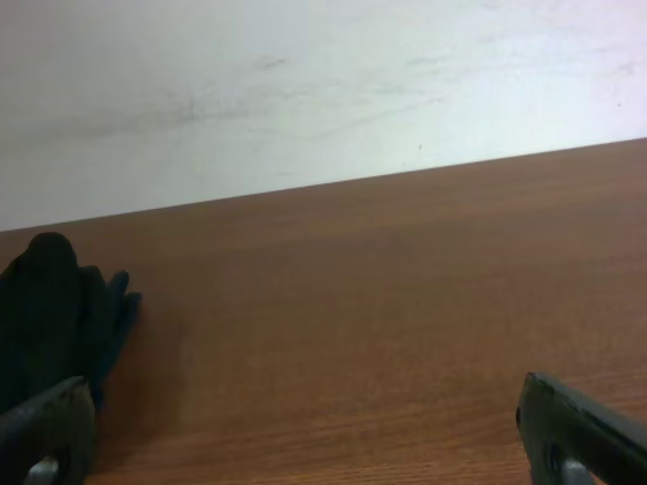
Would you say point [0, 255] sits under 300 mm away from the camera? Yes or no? No.
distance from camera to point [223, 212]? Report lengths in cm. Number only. 59.6
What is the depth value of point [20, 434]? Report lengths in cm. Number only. 7.0
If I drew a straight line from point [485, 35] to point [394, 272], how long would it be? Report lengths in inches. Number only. 13.4
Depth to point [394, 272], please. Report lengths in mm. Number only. 422
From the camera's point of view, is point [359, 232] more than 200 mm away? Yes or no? Yes.
